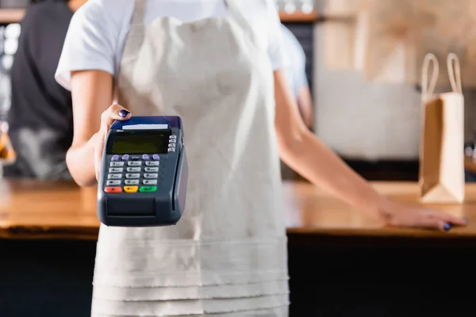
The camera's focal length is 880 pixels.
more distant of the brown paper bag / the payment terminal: brown paper bag
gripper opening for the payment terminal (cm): 11
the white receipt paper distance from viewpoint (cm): 121
